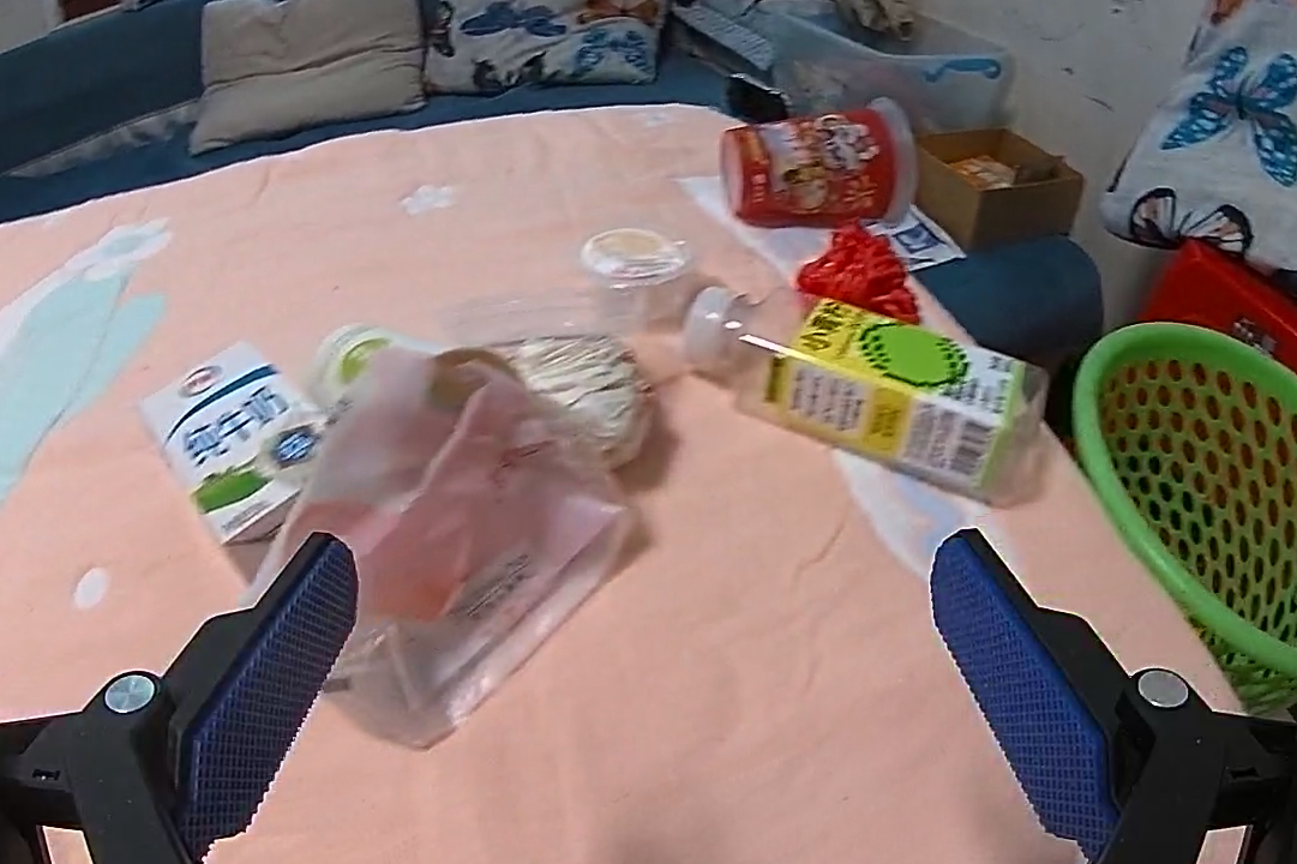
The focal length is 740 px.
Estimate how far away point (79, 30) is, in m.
1.445
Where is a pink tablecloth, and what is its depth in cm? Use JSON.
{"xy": [522, 815], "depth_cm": 18.8}
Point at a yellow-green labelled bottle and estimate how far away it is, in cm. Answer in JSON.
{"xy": [894, 401], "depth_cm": 28.7}
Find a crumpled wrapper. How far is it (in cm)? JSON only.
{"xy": [582, 395], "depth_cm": 27.9}
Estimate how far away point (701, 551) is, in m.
0.273
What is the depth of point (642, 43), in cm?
177.9
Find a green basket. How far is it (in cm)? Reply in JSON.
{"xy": [1230, 491], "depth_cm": 40.4}
